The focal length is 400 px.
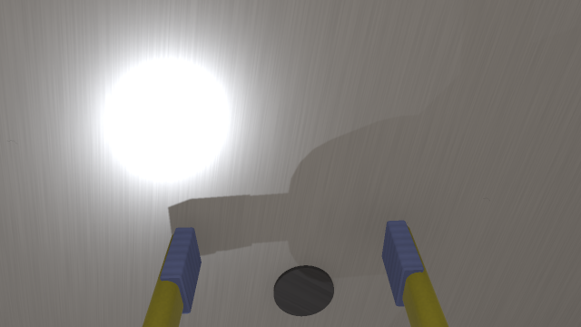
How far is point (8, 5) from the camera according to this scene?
10.7 centimetres

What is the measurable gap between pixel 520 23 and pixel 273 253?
0.360ft

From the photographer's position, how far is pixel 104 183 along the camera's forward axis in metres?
0.129

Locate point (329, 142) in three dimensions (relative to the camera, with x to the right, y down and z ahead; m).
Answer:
(0.013, -0.007, 0.129)

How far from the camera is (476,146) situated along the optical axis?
0.134 meters

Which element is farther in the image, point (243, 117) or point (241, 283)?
point (241, 283)

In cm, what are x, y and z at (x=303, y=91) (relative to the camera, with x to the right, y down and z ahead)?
(0.4, -2.2, 12.2)

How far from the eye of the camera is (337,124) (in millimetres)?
127

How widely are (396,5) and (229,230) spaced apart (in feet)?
0.296

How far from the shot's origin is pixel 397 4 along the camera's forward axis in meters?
0.114

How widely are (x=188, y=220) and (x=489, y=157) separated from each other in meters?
0.106

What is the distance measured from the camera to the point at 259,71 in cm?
11.9

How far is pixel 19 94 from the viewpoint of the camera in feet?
0.381

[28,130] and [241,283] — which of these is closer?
[28,130]

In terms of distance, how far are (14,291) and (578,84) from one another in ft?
0.678

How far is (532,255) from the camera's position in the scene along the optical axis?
0.507 feet
